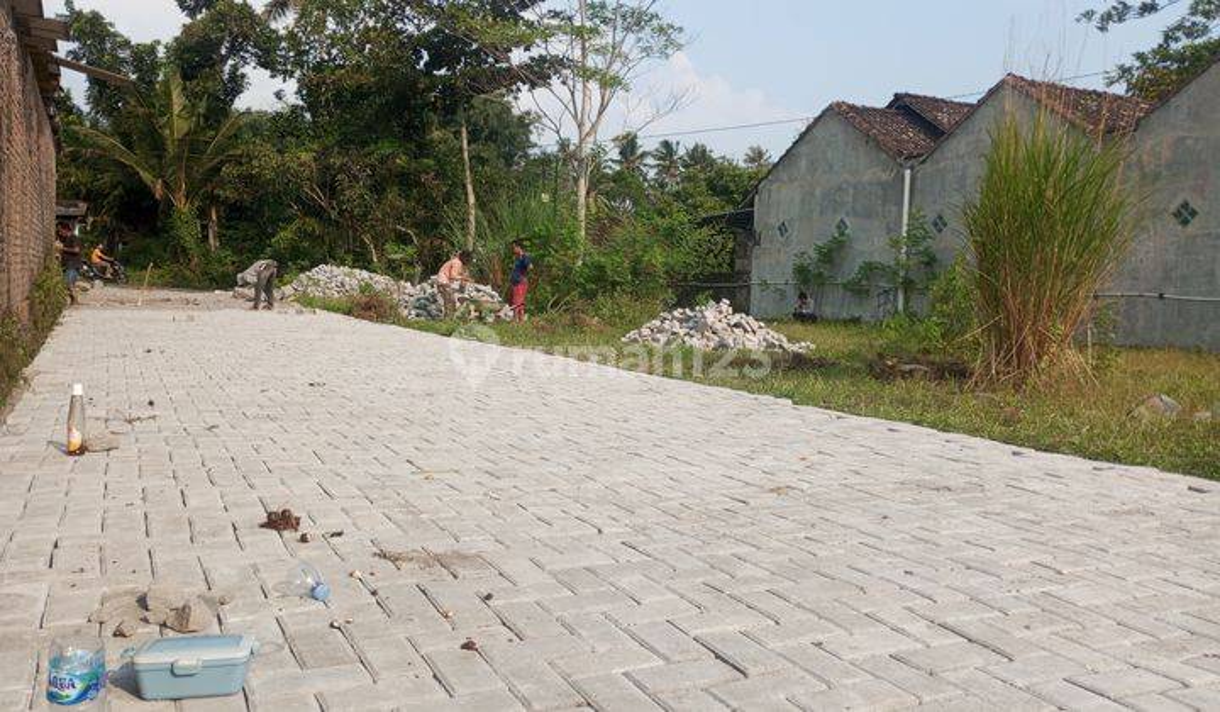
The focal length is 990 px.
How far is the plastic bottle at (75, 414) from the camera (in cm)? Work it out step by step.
Edge pixels: (75, 382), (75, 455)
Physical span ≈ 39.7 cm
Span in the image = 455 - 382 = 73 px
Distance = focal length · physical span / span in the image = 990 · 39.7 / 73 = 538.4 cm
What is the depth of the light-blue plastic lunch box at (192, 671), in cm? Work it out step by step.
Edge pixels: (131, 662), (253, 655)
Physical span ≈ 31.1 cm
Span in the image = √((253 - 131)² + (662 - 655)²) = 122 px
Distance = focal length · physical span / span in the image = 990 · 31.1 / 122 = 252.4 cm
